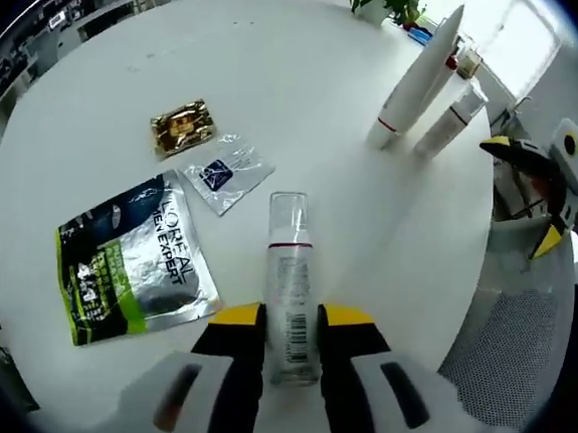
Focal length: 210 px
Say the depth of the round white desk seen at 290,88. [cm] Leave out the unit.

22.9

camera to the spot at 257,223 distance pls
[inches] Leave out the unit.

6.4

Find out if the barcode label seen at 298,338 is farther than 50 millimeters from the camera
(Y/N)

Y.

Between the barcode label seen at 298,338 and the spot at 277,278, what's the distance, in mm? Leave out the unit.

35

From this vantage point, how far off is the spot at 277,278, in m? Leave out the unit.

0.113

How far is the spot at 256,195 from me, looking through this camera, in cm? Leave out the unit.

17.0

